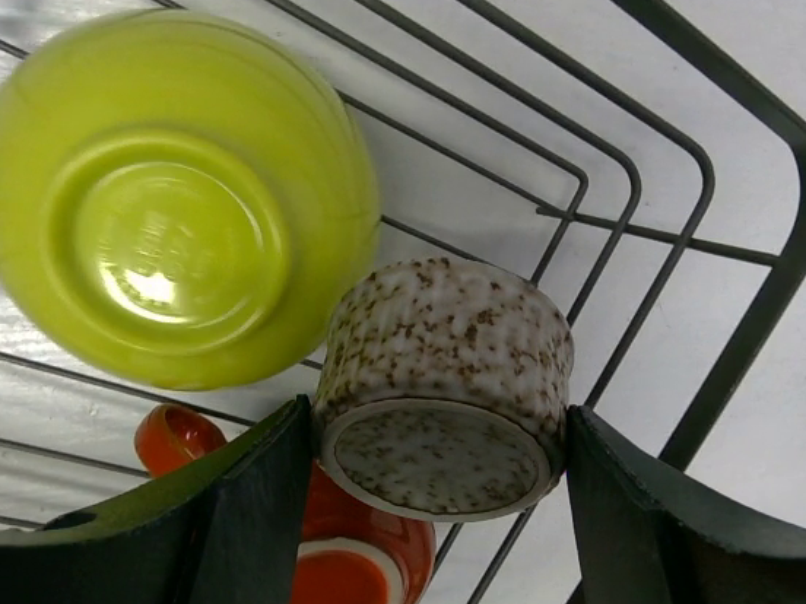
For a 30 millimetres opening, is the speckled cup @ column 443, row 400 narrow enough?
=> no
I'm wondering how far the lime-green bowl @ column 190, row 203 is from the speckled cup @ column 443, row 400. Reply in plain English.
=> The Euclidean distance from the speckled cup @ column 443, row 400 to the lime-green bowl @ column 190, row 203 measures 73 millimetres.
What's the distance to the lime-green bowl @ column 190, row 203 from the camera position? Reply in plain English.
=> The distance between the camera and the lime-green bowl @ column 190, row 203 comes out to 129 millimetres.
